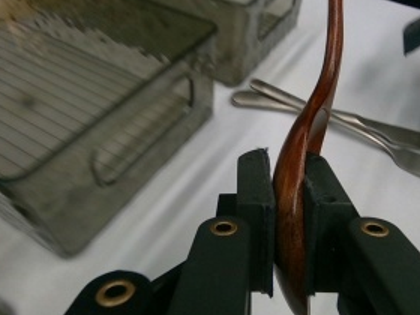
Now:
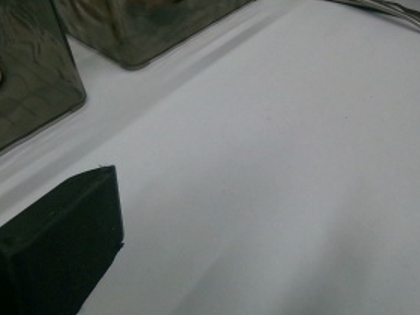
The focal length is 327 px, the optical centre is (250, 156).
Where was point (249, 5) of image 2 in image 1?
[201, 130]
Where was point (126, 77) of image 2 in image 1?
[62, 271]
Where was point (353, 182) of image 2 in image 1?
out of view
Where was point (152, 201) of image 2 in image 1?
out of view
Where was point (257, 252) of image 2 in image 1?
out of view
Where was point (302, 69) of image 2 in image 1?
hidden
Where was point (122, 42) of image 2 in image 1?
[52, 244]
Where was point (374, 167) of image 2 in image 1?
out of view
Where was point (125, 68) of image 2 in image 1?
[60, 257]
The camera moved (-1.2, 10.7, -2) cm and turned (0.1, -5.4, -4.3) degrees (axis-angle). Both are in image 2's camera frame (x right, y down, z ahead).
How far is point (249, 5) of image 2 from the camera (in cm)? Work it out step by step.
Match in image 1: (201, 130)
Lens distortion: small
Corrected for the turn = (201, 130) rotated by (-0.1, 5.4, 4.3) degrees = (234, 128)
Disparity in y = 128 - 5 = 123 px
Pixels from centre = 128 - 156 = -28 px
Depth = (focal length × move down - pixels from centre × move ahead) / disparity = (327 × 10.7 - (-28) × (-2)) / 123 = (3498.9 - 56) / 123 = 3442.9 / 123 = 28.0 cm
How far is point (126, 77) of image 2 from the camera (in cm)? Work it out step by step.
Match in image 1: (62, 271)
Lens distortion: small
Corrected for the turn = (62, 271) rotated by (-0.1, 5.4, 4.3) degrees = (93, 253)
Disparity in y = 253 - 77 = 176 px
Pixels from centre = 253 - 156 = 97 px
Depth = (focal length × move down - pixels from centre × move ahead) / disparity = (327 × 10.7 - 97 × (-2)) / 176 = (3498.9 - (-194)) / 176 = 3692.9 / 176 = 21.0 cm
